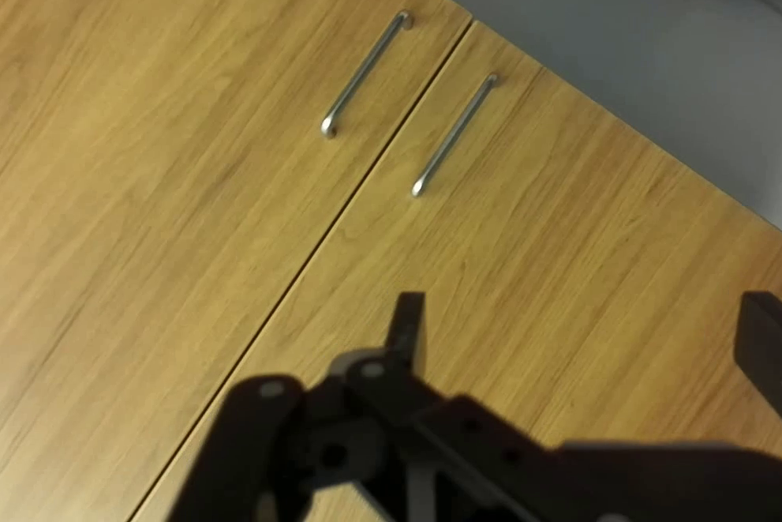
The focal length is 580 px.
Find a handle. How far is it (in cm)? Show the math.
Position in the image: (402, 19)
Endpoints: (323, 134), (408, 13)
Apparent span = sqrt((408 - 323)^2 + (134 - 13)^2) = 148 px
True span ≈ 11.2 cm
Distance = focal length * true span / apparent span = 580 * 11.2 / 148 = 43.9 cm
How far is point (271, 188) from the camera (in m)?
0.423
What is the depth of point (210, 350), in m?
0.418
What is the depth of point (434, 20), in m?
0.438
